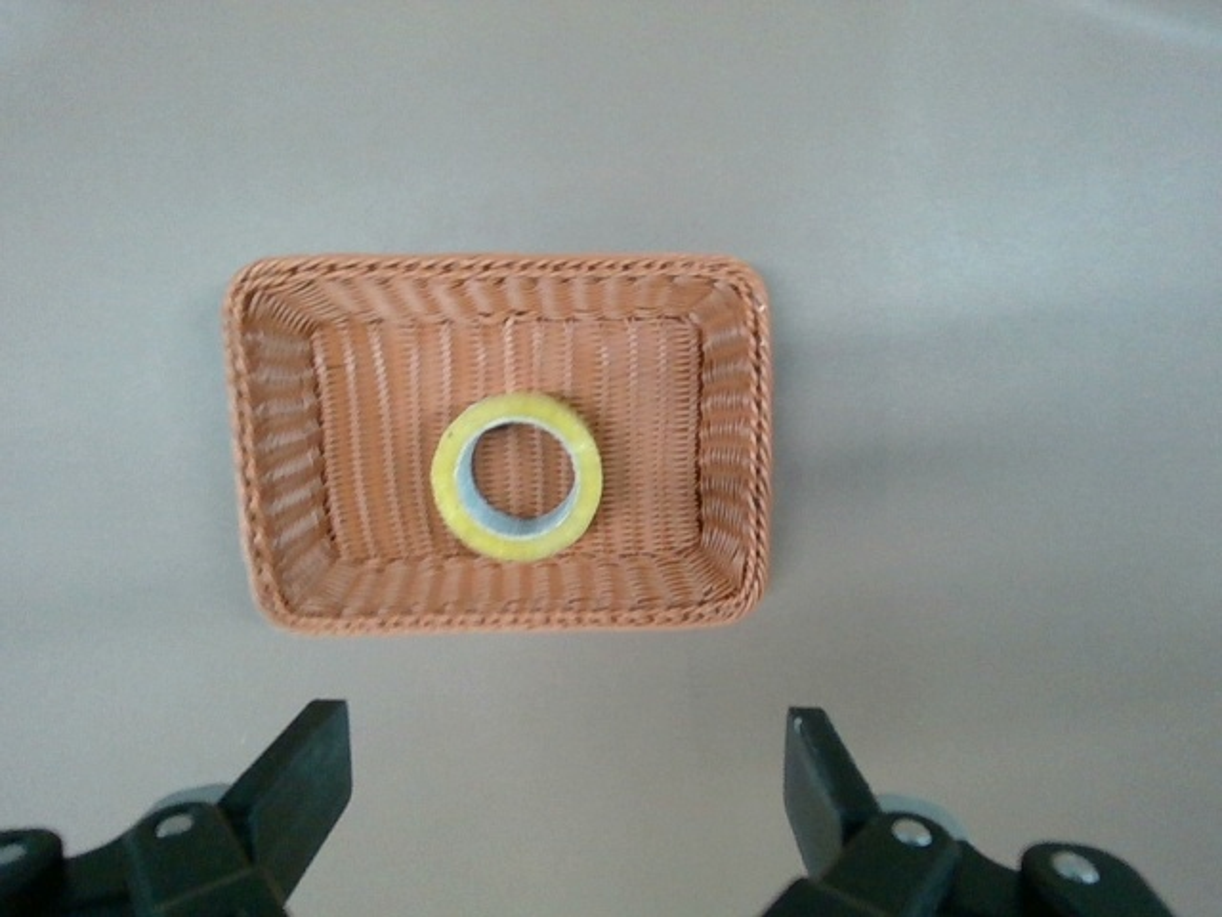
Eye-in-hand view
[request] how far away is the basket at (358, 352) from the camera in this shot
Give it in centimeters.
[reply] 51.9 cm
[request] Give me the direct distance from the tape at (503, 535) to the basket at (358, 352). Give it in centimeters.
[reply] 16.5 cm
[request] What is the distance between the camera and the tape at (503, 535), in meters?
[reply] 0.505 m
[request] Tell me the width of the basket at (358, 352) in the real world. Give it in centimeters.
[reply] 24.3 cm
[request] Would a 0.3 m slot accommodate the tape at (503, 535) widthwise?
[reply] yes
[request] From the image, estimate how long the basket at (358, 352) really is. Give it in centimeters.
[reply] 34.4 cm
